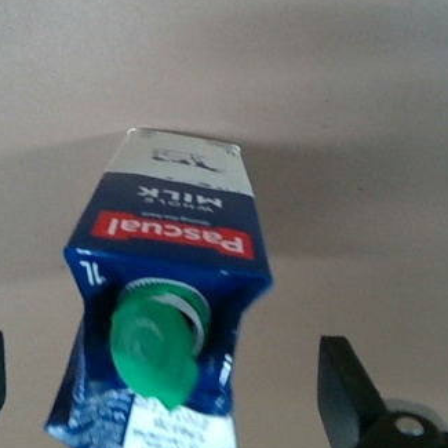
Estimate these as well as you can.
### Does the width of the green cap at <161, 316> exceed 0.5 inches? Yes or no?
yes

